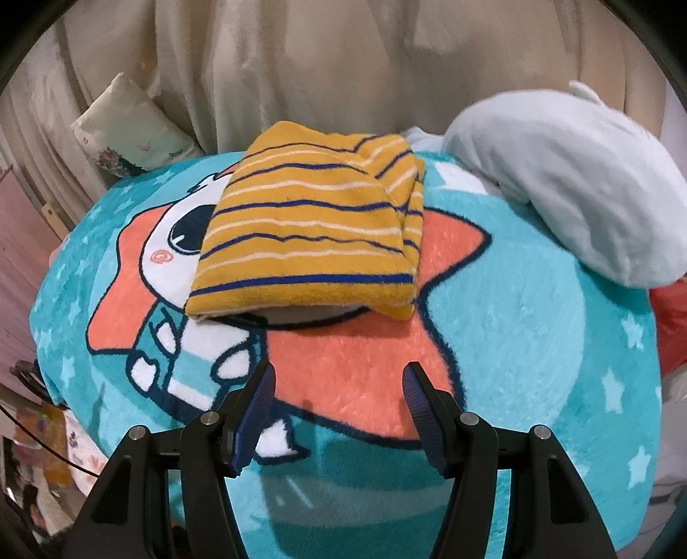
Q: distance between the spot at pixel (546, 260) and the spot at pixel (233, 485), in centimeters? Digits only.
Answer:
32.4
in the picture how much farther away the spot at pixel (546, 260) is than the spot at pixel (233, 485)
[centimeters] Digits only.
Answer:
5.7
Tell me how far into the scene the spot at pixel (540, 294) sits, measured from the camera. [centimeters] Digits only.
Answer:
18.2
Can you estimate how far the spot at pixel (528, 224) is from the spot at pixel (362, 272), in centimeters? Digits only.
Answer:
21.2
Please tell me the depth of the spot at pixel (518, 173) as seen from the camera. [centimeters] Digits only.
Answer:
20.4
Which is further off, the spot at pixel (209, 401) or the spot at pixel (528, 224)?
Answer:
spot at pixel (528, 224)
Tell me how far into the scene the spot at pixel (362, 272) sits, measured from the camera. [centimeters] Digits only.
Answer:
14.9
